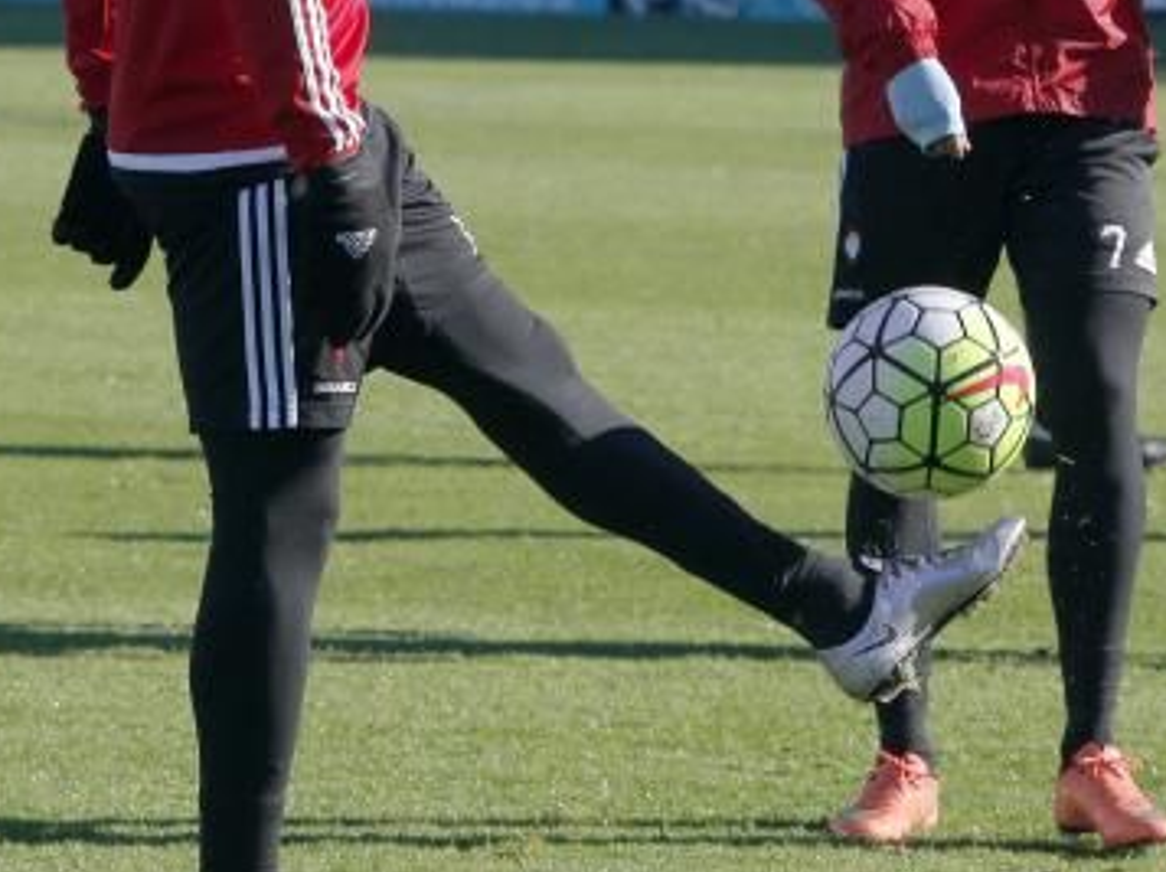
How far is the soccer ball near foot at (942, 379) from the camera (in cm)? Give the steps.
Edge pixels: (823, 392), (1036, 392)
True size ~ 29.9 cm
Apparent size = 1036 - 823 = 213 px
Focal length ~ 10890 px
Depth = focal length * true size / apparent size = 10890 * 29.9 / 213 = 1528.7 cm
